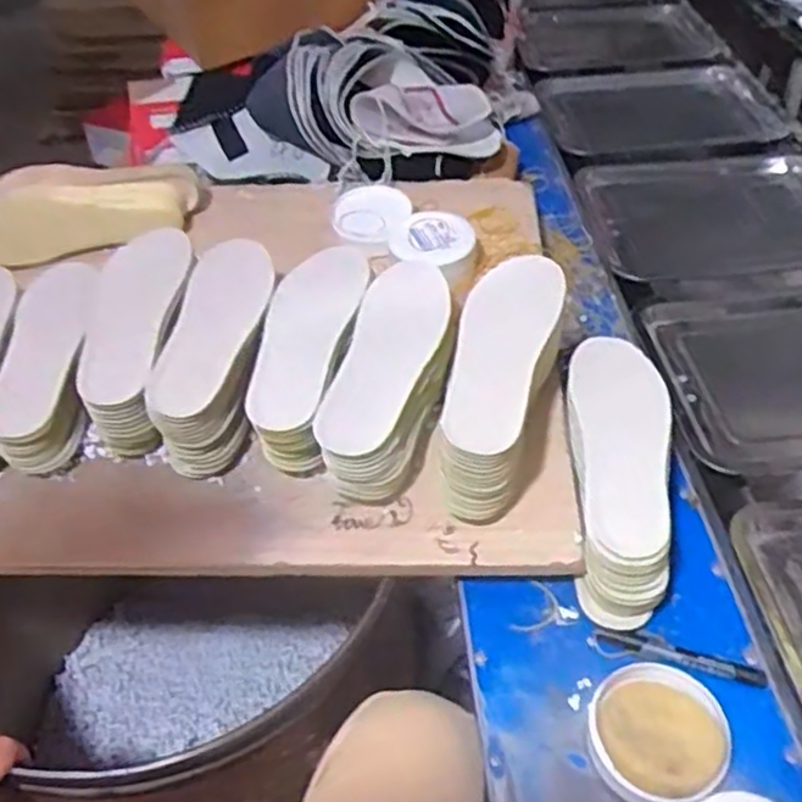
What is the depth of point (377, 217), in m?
1.00
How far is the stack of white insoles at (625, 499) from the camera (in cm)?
75.9
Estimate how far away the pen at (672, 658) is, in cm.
68.2
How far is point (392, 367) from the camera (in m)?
0.73
